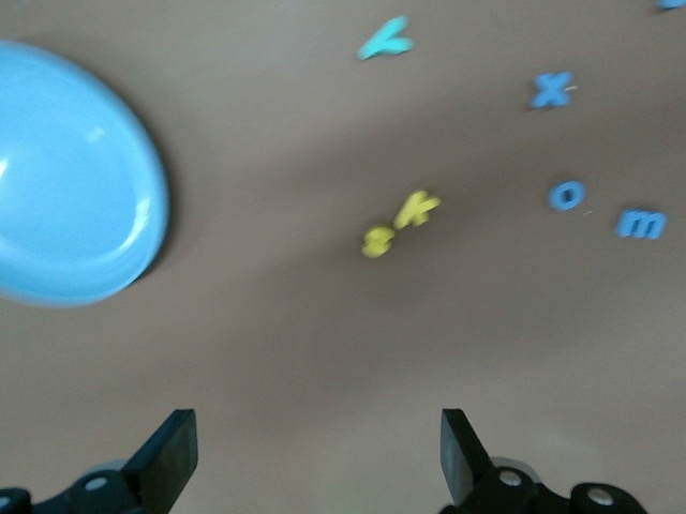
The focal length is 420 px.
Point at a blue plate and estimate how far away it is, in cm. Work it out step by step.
Pixel: (84, 197)
Opposite edges: (84, 71), (84, 303)
Size in the image = 303 − 71 = 232 px
True size ≈ 18.8 cm
Distance from the camera = focal length × true size ÷ size in the image = 420 × 18.8 ÷ 232 = 34.0 cm
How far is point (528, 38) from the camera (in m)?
0.31
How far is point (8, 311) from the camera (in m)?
0.38
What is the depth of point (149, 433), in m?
0.44
